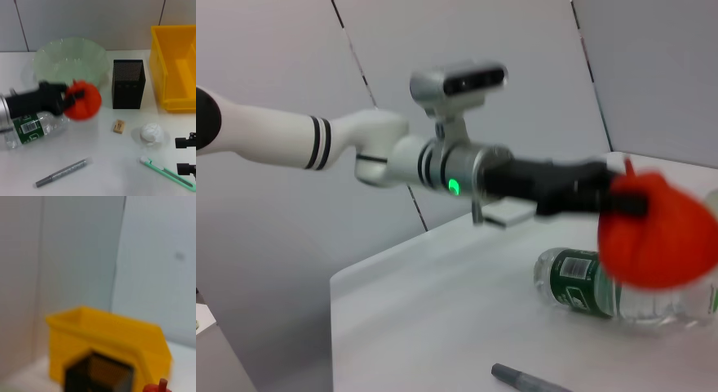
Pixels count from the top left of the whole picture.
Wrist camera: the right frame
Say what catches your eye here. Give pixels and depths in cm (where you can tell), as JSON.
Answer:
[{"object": "bottle", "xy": [603, 286], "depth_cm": 46.2}, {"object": "orange", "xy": [653, 233]}]

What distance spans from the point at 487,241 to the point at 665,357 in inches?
15.30

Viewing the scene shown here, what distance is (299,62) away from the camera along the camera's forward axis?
2.651 feet

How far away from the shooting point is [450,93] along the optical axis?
1.538ft

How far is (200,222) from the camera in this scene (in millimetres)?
815

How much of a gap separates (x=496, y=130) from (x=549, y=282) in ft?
1.55

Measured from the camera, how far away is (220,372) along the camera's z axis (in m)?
1.47

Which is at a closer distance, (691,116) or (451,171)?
(451,171)

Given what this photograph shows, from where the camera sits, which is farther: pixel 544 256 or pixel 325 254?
pixel 325 254

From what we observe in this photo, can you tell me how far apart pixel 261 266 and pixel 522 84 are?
566mm

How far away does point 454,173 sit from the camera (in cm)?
50.4

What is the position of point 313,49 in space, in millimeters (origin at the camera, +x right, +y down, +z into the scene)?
(-243, -240, 809)

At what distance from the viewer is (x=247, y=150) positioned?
51.1 cm

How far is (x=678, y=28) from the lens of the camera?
0.69 meters

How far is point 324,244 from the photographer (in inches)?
34.77

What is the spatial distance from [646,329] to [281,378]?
708mm

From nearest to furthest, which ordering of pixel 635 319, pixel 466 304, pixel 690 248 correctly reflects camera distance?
pixel 690 248 → pixel 635 319 → pixel 466 304

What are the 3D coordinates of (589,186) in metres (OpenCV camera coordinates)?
(0.107, -0.009, 0.419)
